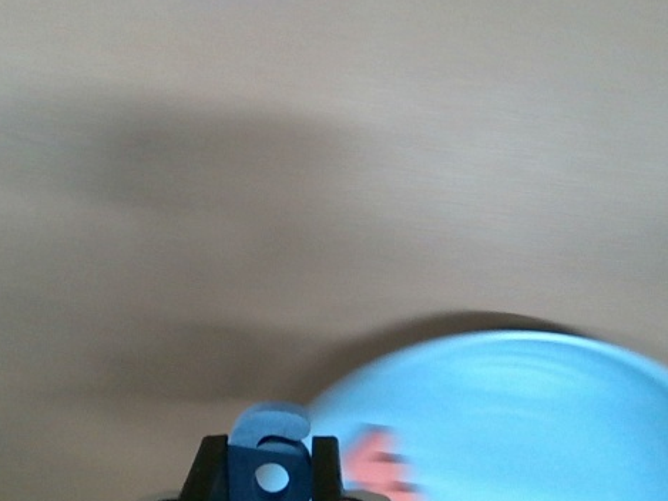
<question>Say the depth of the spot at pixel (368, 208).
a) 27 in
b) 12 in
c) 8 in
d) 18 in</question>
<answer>c</answer>
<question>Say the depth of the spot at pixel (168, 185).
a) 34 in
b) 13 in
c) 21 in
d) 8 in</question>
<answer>d</answer>
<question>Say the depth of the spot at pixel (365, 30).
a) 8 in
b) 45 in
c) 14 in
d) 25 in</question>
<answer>a</answer>
